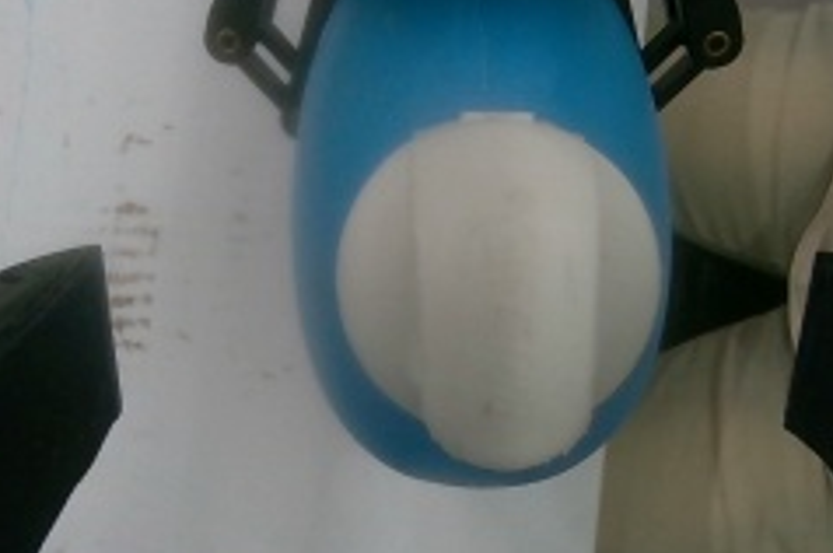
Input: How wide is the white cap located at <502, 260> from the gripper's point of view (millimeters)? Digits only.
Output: 36
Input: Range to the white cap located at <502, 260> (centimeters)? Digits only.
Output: 8
